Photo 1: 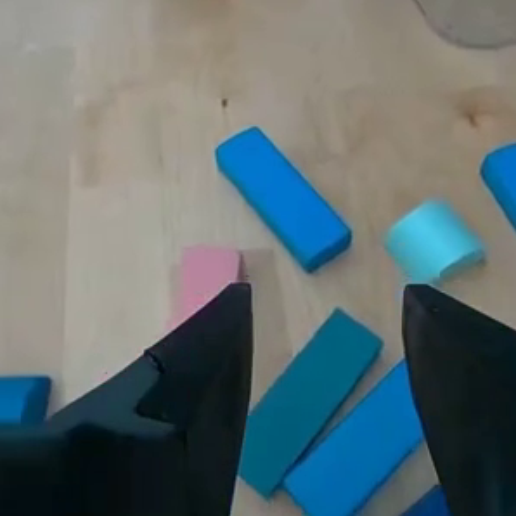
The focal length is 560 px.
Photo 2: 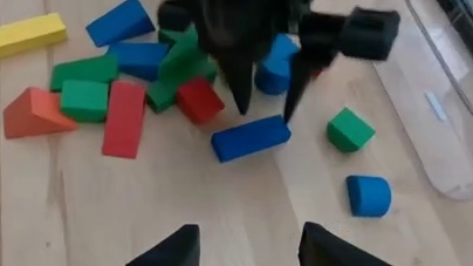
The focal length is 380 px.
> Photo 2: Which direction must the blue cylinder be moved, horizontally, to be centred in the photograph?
Left.
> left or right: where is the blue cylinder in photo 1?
Right.
